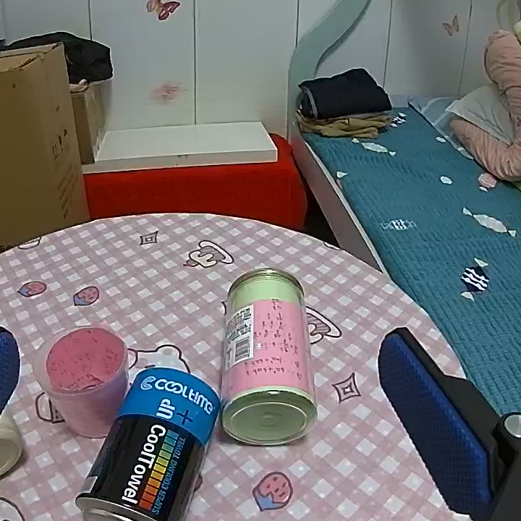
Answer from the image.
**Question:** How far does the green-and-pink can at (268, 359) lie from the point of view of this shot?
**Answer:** 29.0 cm.

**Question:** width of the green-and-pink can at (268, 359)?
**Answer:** 6.4 cm.

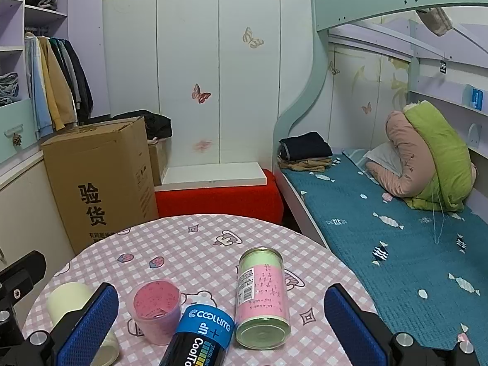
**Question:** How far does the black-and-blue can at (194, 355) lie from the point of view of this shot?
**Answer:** 22.9 cm.

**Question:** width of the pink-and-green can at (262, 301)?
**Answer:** 6.5 cm.

